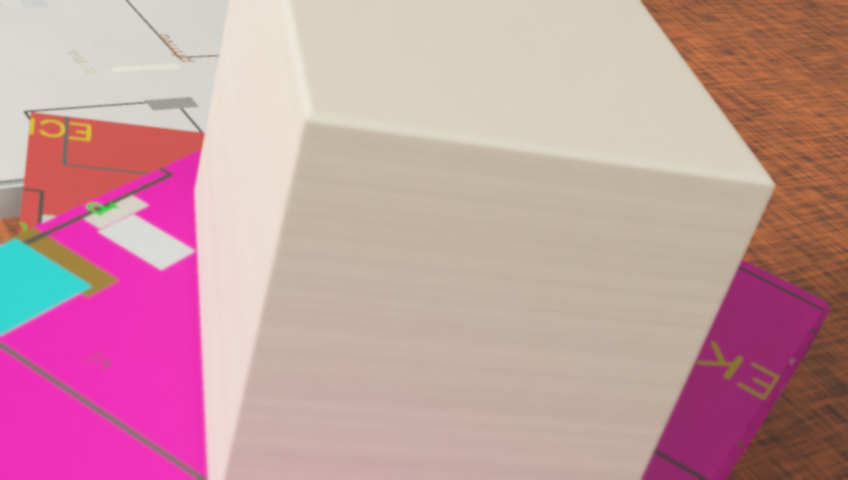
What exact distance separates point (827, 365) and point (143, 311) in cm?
19.9

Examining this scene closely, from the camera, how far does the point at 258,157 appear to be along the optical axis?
17.5 cm

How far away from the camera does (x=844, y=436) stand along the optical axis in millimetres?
315

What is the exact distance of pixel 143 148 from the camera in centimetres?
28.5

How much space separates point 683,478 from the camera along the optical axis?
0.216m

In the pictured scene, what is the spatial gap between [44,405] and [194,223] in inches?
2.32

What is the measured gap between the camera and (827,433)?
315 millimetres

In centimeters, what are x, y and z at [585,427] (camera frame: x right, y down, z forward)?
(2.2, 2.6, 17.9)

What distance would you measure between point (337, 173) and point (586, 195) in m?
0.031

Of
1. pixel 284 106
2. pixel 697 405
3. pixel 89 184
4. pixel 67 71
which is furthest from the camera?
pixel 67 71

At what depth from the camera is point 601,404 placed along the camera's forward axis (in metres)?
0.177

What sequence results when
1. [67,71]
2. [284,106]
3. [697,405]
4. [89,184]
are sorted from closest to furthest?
[284,106]
[697,405]
[89,184]
[67,71]

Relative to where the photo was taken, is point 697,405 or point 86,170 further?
point 86,170

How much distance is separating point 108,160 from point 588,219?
148 mm

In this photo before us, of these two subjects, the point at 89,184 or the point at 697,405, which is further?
the point at 89,184

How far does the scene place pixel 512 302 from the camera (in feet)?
0.538

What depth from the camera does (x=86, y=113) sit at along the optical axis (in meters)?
0.335

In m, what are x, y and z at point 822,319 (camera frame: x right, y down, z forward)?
(0.085, 0.017, 0.273)

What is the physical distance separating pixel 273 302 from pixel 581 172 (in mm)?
41

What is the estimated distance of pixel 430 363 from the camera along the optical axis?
16.8cm

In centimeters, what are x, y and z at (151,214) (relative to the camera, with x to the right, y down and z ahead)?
(-5.1, -0.5, 24.2)

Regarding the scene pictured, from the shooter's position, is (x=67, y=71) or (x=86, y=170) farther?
(x=67, y=71)
